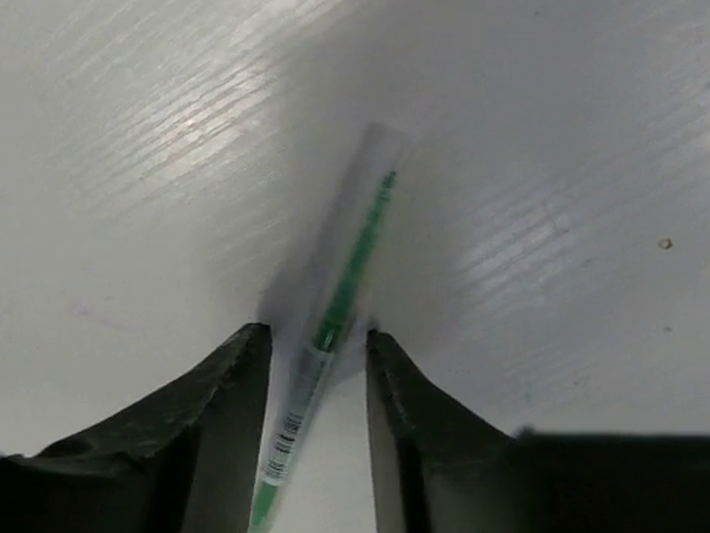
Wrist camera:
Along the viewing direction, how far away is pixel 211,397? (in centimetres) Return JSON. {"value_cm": 9.5}
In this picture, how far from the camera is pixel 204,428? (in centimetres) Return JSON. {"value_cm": 8.3}
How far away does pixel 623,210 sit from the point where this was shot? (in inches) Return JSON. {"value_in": 5.2}
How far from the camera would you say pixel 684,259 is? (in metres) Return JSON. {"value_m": 0.136}
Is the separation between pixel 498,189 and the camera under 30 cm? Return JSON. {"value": true}
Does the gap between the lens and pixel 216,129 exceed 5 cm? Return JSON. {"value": true}
